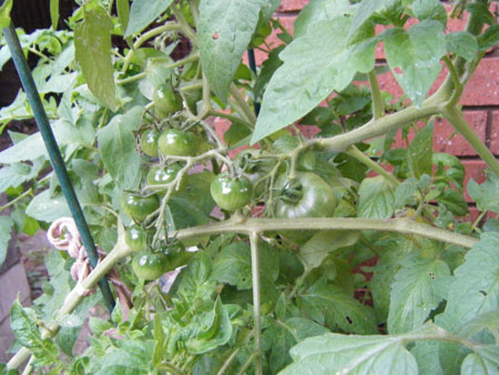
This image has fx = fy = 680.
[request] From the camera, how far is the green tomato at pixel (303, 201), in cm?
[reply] It's about 63.3 cm away.
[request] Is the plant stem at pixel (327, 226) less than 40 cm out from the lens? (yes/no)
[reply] no
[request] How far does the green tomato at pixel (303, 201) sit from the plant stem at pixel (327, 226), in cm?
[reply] Somewhere around 3.8 cm.
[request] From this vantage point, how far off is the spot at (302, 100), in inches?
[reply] It's 19.3 in away.
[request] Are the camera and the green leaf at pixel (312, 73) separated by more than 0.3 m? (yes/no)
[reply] yes
